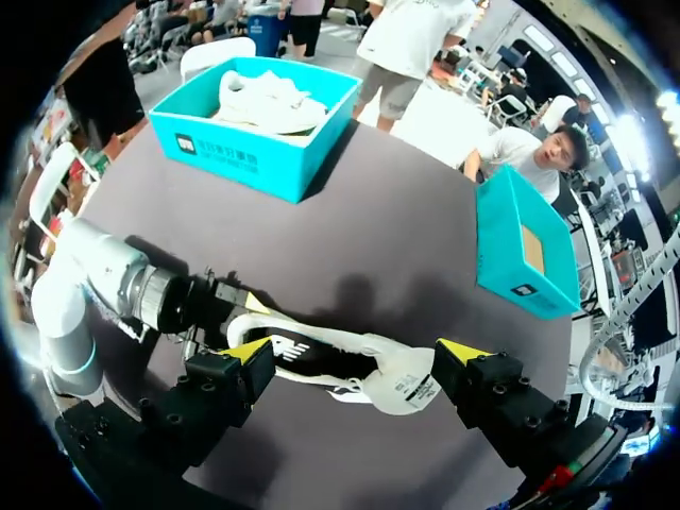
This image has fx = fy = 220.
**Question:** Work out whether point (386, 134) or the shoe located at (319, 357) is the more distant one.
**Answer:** Point (386, 134)

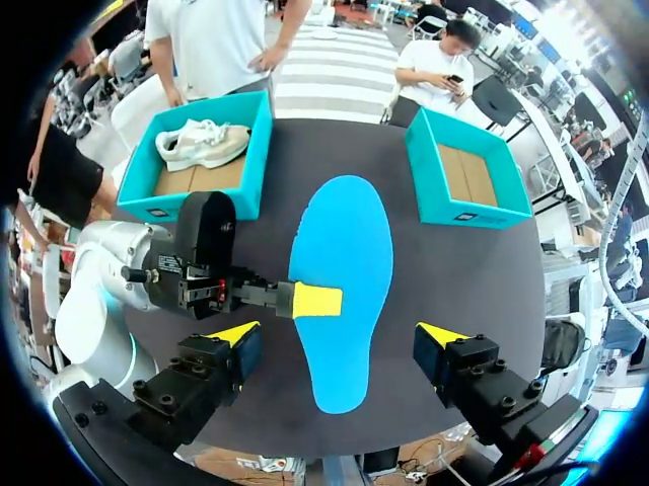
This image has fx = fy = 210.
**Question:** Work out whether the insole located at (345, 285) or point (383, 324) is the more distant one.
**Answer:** Point (383, 324)

